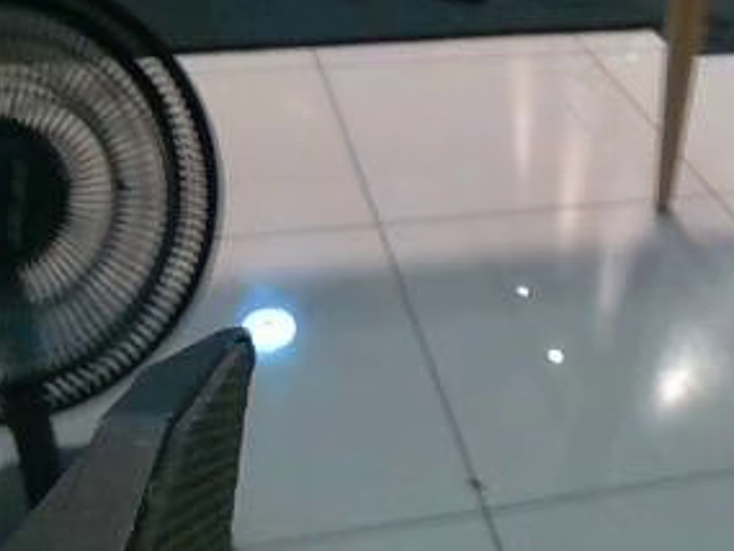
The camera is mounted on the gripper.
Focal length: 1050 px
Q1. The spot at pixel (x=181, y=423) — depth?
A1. ~8.8 cm

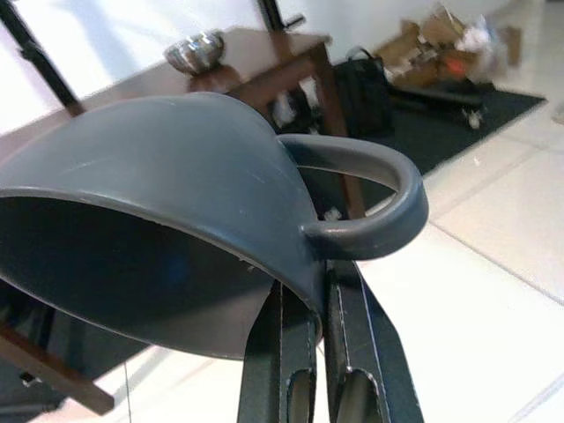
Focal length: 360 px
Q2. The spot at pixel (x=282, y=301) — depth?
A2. ~7.3 cm

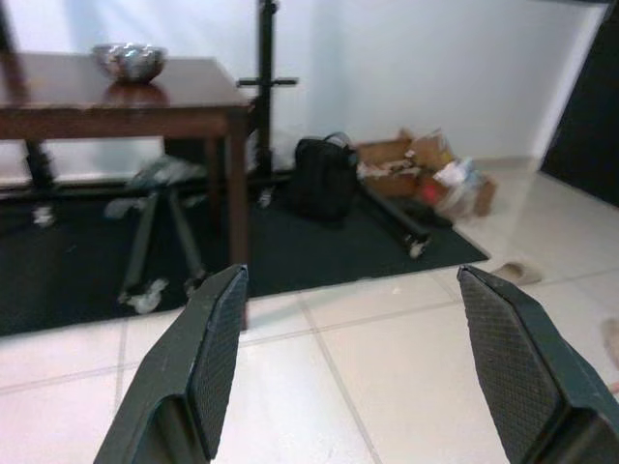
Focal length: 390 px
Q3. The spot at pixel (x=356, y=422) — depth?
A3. ~87.1 cm

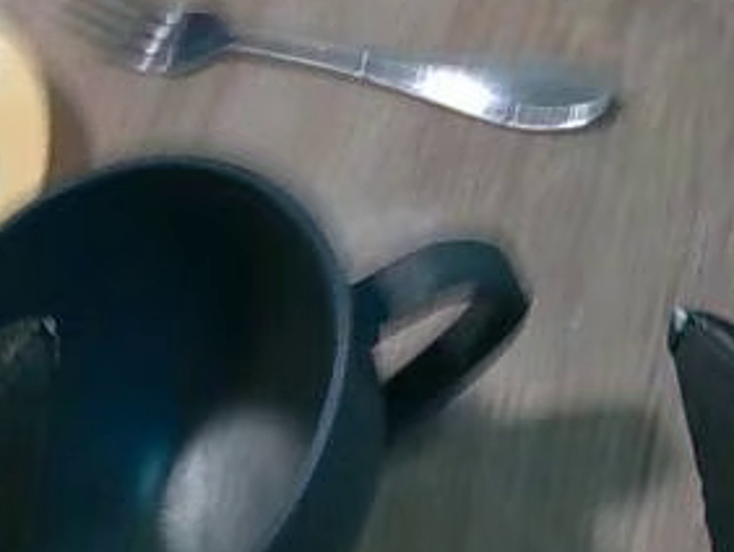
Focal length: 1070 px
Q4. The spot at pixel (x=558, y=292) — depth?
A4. ~23.2 cm

